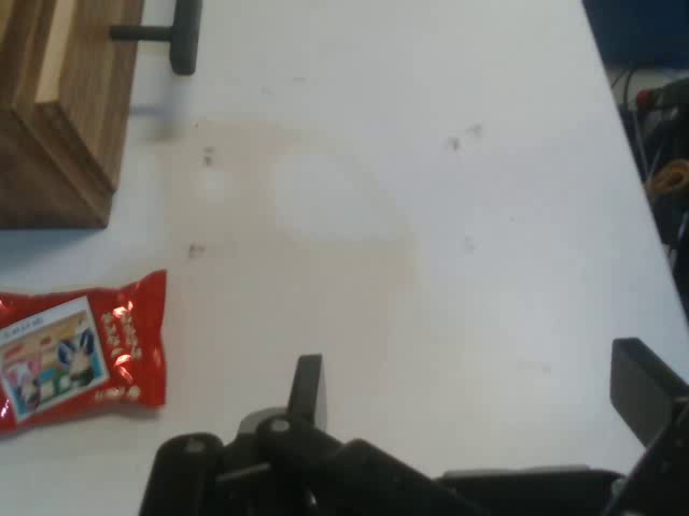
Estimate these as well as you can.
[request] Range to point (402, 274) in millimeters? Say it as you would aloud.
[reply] four hundred thirty-three millimetres
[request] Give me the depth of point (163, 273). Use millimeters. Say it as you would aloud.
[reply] four hundred twelve millimetres
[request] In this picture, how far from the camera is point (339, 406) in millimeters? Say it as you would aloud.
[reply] three hundred ninety-nine millimetres
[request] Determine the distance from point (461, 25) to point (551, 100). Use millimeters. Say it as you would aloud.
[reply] ninety-four millimetres
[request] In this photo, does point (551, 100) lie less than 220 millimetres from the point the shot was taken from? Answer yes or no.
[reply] no
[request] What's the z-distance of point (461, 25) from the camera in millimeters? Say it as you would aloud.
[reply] five hundred sixteen millimetres
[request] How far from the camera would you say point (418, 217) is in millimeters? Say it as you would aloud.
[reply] four hundred fifty millimetres
